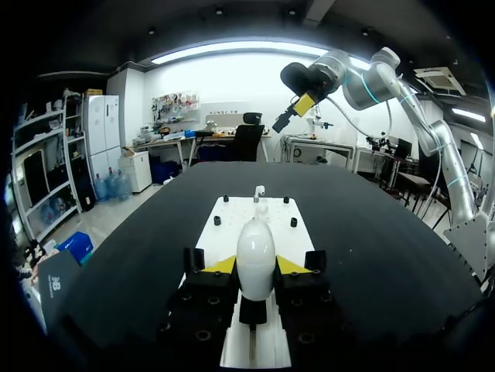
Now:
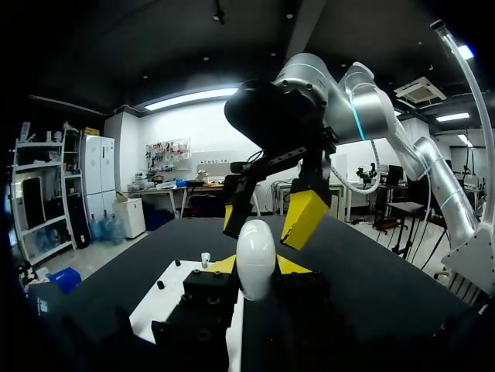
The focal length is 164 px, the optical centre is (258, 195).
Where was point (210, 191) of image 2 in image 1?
[220, 141]
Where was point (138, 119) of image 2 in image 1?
[144, 74]
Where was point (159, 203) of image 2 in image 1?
[166, 154]
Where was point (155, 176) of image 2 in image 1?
[161, 128]
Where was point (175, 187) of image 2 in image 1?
[183, 137]
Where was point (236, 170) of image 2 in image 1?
[249, 120]
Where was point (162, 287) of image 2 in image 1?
[218, 223]
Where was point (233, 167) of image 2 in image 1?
[246, 118]
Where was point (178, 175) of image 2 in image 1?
[185, 126]
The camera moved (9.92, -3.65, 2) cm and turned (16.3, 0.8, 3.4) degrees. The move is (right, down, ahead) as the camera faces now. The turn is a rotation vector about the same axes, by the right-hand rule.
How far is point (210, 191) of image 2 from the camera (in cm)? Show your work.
Same point in image 1: (220, 141)
Lens distortion: small
Corrected for the turn = (220, 141) rotated by (-16.3, -0.8, -3.4) degrees = (218, 192)
Shift in x = 218 - 210 = 8 px, too small to triangulate
Depth by eye ≈ 259.0 cm
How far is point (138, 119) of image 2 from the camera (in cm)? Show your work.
Same point in image 1: (144, 74)
Lens distortion: too large to triangulate
Depth by eye ≈ 286.7 cm
